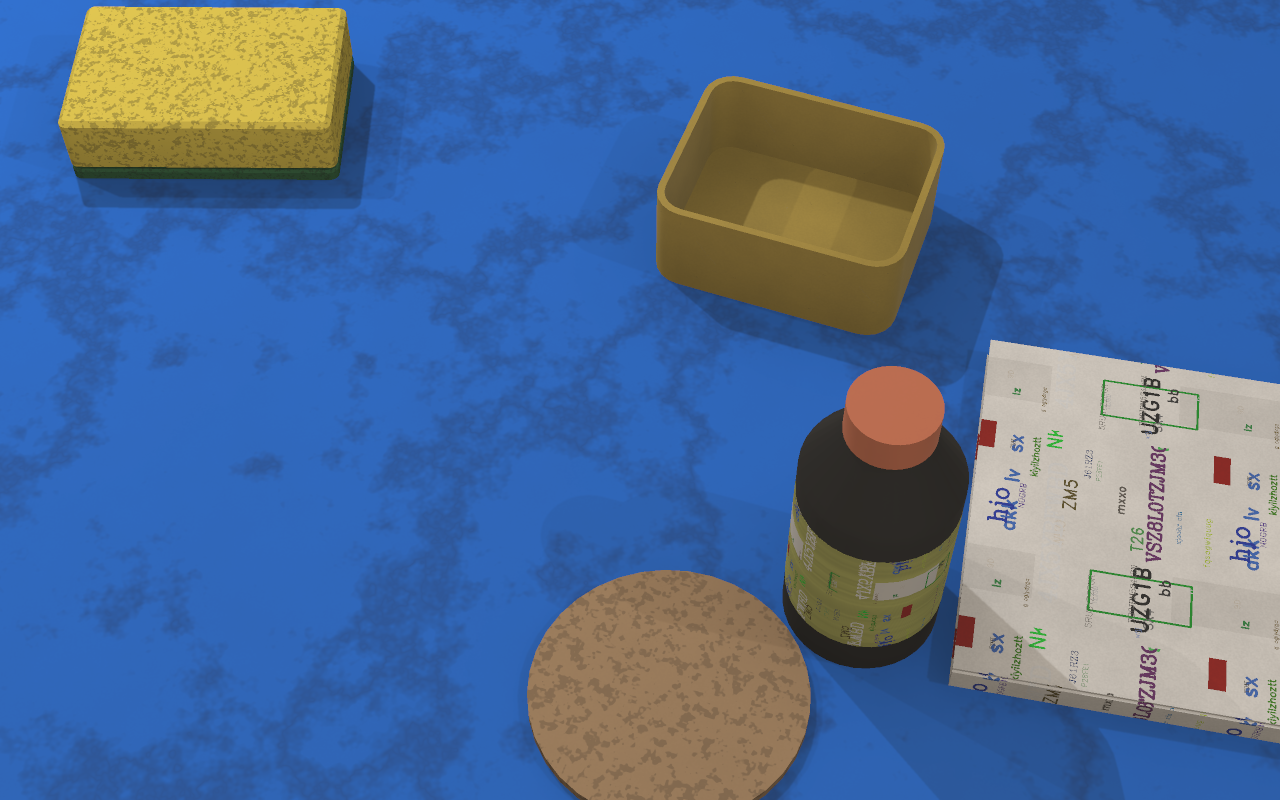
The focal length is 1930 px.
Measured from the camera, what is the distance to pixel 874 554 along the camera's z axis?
60.4cm

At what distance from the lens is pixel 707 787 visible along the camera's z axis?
631 millimetres

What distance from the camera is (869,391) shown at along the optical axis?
58.9 centimetres

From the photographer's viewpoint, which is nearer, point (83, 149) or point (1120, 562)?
point (1120, 562)

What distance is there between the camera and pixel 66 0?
0.863 metres

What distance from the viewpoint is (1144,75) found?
836mm

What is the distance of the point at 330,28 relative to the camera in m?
0.805

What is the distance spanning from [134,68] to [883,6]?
326 mm

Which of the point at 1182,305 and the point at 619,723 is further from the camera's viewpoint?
the point at 1182,305

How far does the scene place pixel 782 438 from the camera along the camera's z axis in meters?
0.720

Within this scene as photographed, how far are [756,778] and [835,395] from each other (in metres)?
0.164

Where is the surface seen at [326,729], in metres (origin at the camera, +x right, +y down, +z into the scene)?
(-0.105, 0.111, 0.648)

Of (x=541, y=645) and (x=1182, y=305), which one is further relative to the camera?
(x=1182, y=305)

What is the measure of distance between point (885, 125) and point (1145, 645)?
0.767 ft

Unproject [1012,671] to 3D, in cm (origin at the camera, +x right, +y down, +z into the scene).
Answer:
(12.6, 9.2, 65.0)

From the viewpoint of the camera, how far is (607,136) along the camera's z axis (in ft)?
2.669

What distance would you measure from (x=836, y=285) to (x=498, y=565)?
168mm

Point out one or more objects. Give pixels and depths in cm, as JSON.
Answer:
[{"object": "sponge", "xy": [209, 93], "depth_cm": 78.2}, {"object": "coaster", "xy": [668, 691], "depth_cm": 65.2}]
